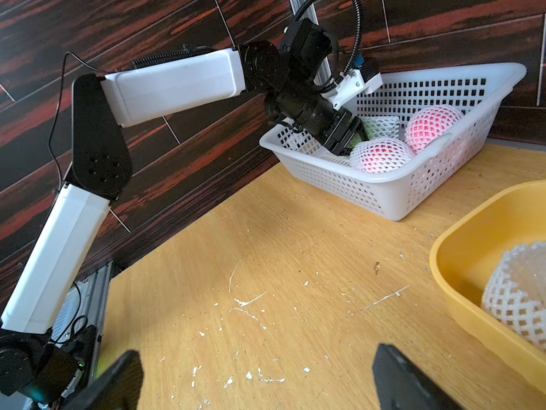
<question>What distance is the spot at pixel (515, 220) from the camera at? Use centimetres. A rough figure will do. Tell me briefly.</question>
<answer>In camera coordinates, the spot at pixel (515, 220) has a depth of 29 cm.</answer>
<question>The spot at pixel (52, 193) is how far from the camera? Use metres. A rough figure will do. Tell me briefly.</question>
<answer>The spot at pixel (52, 193) appears at a camera distance of 0.56 m.</answer>
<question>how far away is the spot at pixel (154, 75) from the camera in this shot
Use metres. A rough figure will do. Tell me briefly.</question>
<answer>Measured from the camera, the spot at pixel (154, 75) is 0.31 m away.</answer>
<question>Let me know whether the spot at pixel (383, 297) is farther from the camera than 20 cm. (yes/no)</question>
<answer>Yes</answer>
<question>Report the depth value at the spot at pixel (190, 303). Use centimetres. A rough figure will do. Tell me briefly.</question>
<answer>The spot at pixel (190, 303) appears at a camera distance of 43 cm.</answer>
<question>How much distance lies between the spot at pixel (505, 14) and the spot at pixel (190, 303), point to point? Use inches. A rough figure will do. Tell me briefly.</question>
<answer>The distance from the spot at pixel (505, 14) to the spot at pixel (190, 303) is 23 in.</answer>
